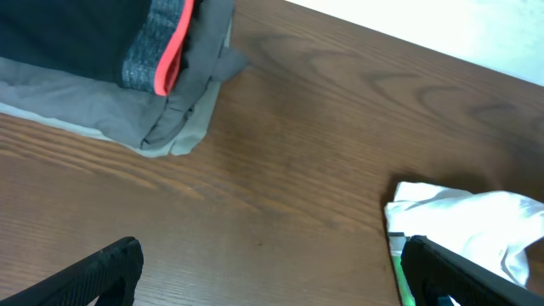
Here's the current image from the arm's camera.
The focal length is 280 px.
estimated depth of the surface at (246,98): 404 millimetres
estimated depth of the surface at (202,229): 343 millimetres
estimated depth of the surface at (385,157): 422 millimetres
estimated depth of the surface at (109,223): 324 millimetres
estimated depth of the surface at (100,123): 295 millimetres
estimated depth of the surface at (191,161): 363 millimetres
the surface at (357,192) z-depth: 398 millimetres
